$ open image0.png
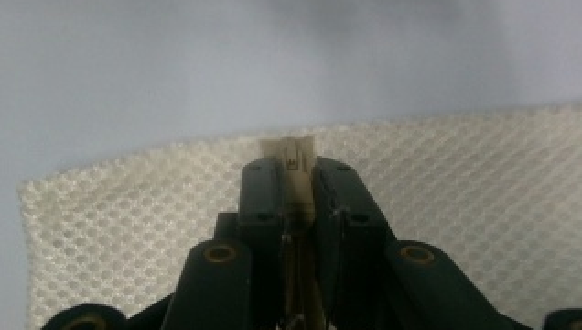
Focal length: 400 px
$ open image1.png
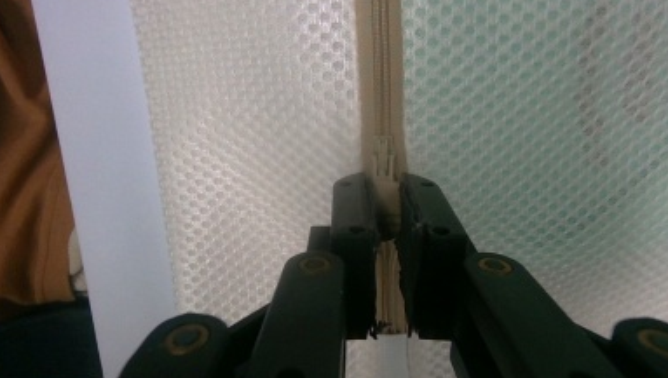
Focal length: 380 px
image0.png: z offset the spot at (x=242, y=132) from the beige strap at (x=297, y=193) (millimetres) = 34
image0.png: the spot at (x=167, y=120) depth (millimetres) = 129
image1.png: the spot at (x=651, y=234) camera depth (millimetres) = 132
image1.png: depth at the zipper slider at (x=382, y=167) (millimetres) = 109
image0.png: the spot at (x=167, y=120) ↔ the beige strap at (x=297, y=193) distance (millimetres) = 59
